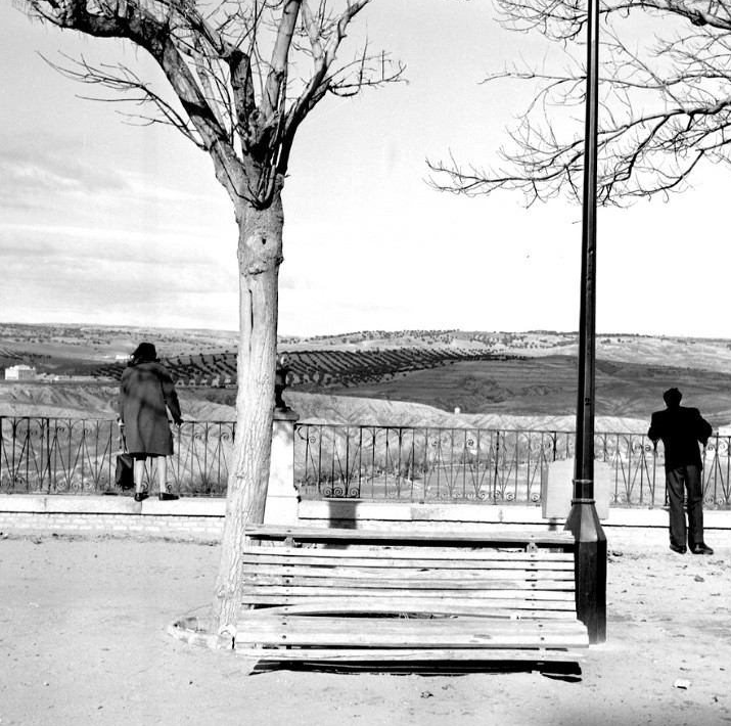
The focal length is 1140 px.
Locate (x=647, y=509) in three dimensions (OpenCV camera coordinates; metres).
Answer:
(3.40, 1.77, 13.62)

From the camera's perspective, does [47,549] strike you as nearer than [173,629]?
No

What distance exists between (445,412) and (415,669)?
88.6 feet

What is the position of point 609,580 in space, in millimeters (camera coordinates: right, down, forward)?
(2479, 2204, 11454)

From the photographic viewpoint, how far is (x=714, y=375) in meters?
57.5

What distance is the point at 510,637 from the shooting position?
7.42m

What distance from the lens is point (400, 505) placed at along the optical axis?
44.0ft

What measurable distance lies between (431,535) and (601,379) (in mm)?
46053

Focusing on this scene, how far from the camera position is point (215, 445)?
76.8ft

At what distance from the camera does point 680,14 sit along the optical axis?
10950 mm

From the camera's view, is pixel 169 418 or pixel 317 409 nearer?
pixel 169 418

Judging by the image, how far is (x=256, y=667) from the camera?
7545mm

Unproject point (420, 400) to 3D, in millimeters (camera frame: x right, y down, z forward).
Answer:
(2114, 1432, 43543)

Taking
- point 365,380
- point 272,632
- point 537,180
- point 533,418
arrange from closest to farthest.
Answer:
point 272,632, point 537,180, point 533,418, point 365,380

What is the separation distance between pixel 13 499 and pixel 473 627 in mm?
7626

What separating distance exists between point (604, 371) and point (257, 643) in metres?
49.6

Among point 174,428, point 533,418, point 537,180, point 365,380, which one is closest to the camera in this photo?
point 537,180

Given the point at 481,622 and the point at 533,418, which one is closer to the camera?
the point at 481,622

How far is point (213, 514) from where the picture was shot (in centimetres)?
1349

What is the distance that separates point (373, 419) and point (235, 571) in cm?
2240

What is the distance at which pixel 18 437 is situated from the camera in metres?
25.4

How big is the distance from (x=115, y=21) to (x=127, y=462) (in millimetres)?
6956

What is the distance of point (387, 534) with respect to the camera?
8159 mm
